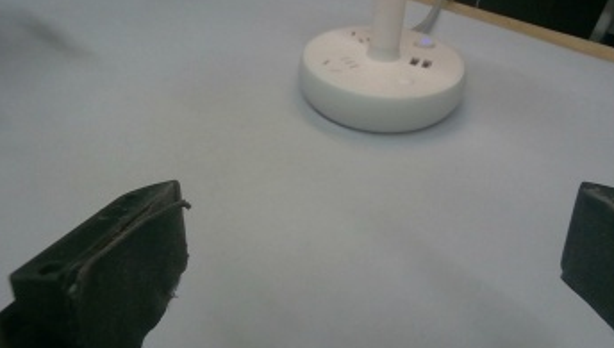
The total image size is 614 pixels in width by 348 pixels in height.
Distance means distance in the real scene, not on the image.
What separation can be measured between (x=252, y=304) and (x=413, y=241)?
0.267ft

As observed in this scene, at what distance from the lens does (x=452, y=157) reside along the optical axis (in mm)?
235

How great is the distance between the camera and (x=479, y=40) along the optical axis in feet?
1.206

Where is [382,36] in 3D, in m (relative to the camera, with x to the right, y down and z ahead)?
(0.051, -0.091, 0.255)

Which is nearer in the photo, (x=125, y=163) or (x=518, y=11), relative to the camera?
(x=125, y=163)

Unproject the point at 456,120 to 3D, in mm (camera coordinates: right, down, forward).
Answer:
(104, -37, 264)

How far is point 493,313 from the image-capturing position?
0.159m

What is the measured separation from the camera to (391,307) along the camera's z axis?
0.531 feet

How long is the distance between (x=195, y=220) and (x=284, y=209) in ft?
0.148

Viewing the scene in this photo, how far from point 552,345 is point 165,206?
0.515 feet

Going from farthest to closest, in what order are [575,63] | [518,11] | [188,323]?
[518,11] → [575,63] → [188,323]

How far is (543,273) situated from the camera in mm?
173

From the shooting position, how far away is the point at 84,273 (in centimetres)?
6.0

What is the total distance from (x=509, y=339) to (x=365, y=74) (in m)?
0.172

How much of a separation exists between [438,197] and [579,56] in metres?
0.257

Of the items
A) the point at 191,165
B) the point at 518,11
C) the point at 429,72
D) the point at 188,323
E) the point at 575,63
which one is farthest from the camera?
the point at 518,11

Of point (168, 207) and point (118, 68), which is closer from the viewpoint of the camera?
point (168, 207)

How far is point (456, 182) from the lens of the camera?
0.218 m

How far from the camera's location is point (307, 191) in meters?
0.214

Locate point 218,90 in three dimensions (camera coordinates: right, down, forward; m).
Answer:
(-0.065, -0.062, 0.294)

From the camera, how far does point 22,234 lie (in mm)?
194

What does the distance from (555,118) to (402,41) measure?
125 millimetres

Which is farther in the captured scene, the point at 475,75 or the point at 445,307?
the point at 475,75
